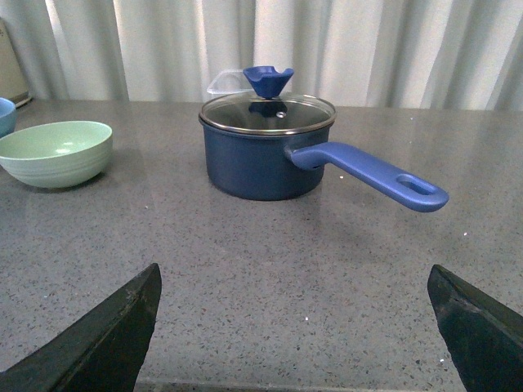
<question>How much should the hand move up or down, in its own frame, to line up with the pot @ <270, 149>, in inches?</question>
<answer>down 2.4 inches</answer>
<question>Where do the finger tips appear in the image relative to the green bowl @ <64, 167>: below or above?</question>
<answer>below</answer>
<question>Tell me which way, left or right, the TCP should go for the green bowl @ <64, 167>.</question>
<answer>left</answer>
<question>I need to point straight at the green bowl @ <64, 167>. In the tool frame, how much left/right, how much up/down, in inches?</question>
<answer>left 9.4 inches; down 3.4 inches</answer>
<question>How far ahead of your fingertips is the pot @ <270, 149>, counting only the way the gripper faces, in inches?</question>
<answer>10.2 inches</answer>
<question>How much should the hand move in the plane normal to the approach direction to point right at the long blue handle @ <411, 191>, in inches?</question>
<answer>right 3.7 inches; down 1.5 inches</answer>
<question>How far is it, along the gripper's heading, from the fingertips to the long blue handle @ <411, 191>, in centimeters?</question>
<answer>12.2 centimeters</answer>
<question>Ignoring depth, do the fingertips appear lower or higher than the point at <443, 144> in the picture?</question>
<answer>lower</answer>
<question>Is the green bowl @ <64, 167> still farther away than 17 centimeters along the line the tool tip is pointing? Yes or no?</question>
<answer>yes</answer>
